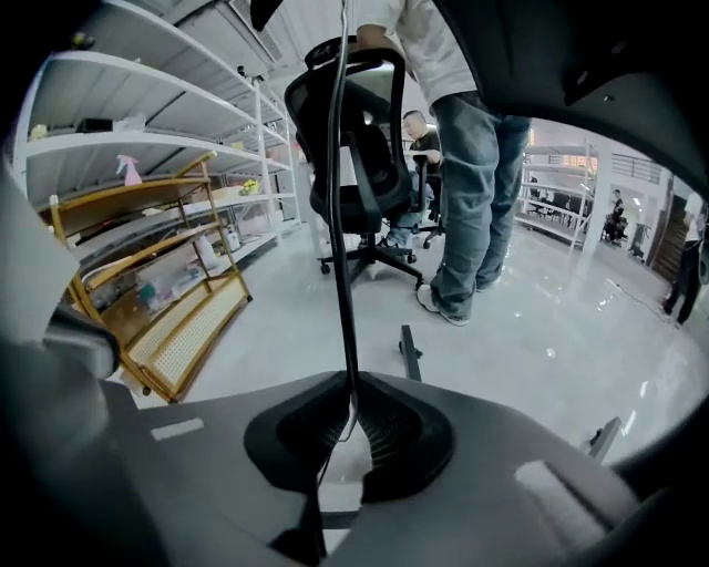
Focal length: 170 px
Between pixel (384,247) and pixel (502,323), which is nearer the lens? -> Pixel (502,323).
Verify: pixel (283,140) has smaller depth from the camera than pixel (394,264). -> No.
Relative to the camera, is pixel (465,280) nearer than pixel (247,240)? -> Yes.
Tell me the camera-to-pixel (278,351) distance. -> 57.2 cm.
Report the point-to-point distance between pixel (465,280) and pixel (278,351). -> 71.1 cm.
